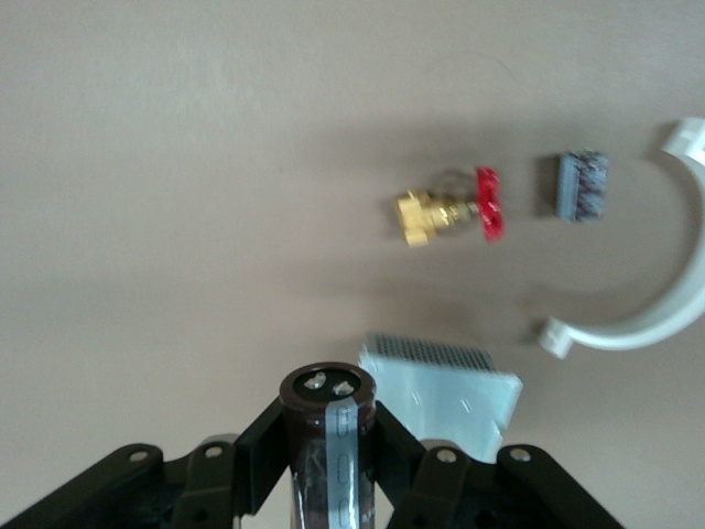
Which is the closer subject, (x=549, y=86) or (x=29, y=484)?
(x=549, y=86)

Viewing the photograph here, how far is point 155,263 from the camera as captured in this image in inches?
13.31

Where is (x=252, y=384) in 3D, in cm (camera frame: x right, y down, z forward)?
(-9.2, 10.2, 37.8)

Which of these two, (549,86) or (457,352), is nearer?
(549,86)

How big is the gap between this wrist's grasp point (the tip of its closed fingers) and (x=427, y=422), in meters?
0.209

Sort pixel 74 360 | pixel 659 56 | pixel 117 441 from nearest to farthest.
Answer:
pixel 659 56, pixel 74 360, pixel 117 441

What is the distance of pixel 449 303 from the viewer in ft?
1.167

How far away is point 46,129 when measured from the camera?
302 millimetres

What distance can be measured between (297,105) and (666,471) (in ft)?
1.603

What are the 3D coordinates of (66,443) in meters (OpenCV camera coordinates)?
(-0.270, 0.163, 0.395)

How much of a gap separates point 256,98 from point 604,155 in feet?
0.805

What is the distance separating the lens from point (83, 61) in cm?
28.8

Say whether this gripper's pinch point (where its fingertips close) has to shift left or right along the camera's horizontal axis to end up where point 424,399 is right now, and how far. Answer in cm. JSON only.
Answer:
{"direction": "right", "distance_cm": 6.5}

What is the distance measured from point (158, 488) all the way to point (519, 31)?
32.5 cm

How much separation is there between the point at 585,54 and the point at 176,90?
28.5cm

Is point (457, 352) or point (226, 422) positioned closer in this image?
point (457, 352)

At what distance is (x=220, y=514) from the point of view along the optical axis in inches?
3.41

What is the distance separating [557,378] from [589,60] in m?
0.261

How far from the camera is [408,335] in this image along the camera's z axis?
365 mm

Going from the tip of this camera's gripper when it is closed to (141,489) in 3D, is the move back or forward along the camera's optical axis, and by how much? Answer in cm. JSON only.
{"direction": "back", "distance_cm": 6.3}

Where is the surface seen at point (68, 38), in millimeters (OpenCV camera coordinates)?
(-192, -154, 283)

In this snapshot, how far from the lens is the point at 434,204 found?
0.305 meters

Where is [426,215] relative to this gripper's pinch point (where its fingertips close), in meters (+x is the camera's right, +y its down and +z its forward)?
(0.061, -0.101, 0.141)

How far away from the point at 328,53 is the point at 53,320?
307 millimetres

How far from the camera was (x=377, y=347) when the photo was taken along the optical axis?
34.5 centimetres

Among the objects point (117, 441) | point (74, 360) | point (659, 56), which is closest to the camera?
point (659, 56)

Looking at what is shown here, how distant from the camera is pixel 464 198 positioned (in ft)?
1.068
